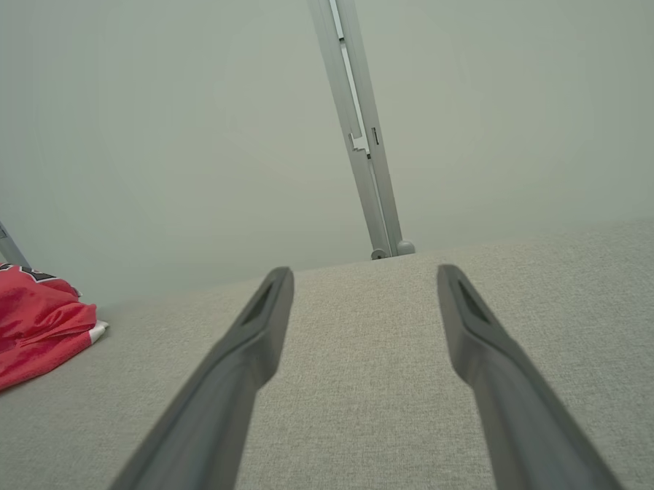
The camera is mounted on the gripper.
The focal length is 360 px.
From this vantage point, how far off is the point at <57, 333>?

~47.5 cm

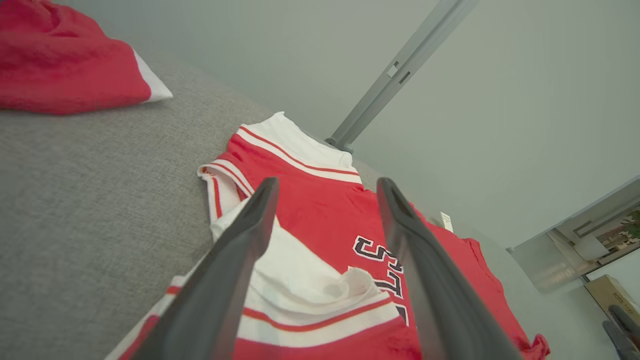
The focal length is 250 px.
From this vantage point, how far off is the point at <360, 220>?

~25.3 cm

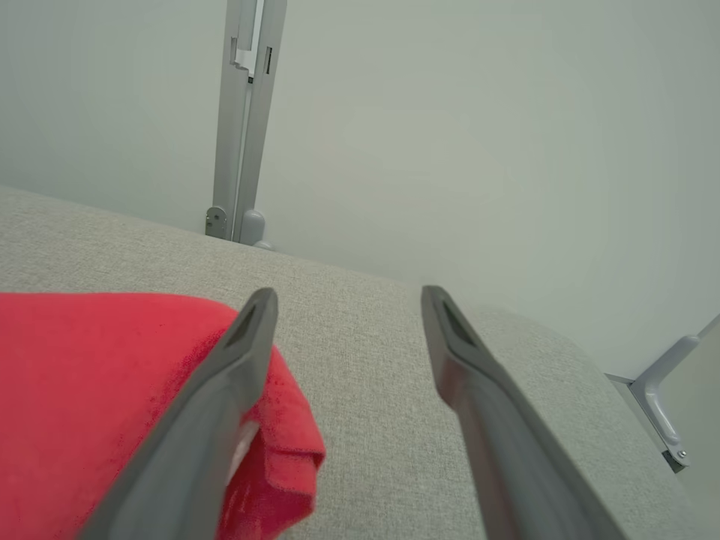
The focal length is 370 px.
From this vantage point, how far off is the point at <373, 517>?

~18.5 cm

